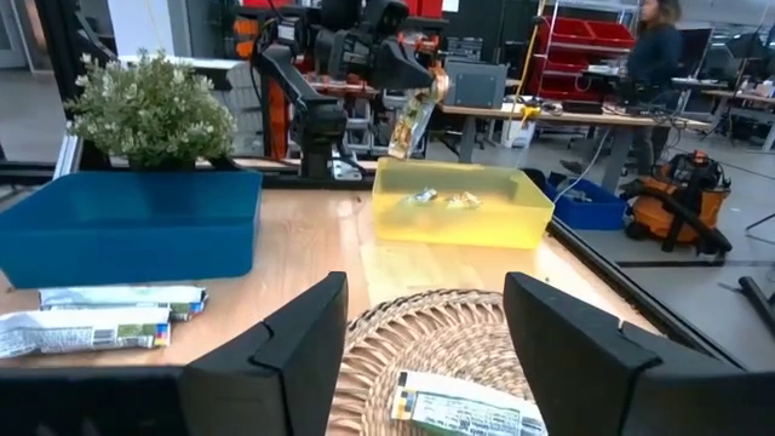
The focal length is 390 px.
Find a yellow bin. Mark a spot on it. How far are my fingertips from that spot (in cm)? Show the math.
Where the fingertips would meet: at (427, 286), depth ≈ 10.9 cm
Yellow bin: at (445, 204), depth ≈ 52.4 cm
Ahead = object depth − fingertip depth = 52.4 − 10.9 = 41.5 cm
Right of the fingertips ≈ 6.4 cm
Down from the fingertips ≈ -3.9 cm
Straight-line distance = √(ahead² + right² + down²) = √(41.5² + 6.4² + (-3.9)²) = 42.2 cm
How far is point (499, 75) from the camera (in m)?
2.256
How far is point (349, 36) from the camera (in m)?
0.479
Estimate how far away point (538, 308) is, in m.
0.086
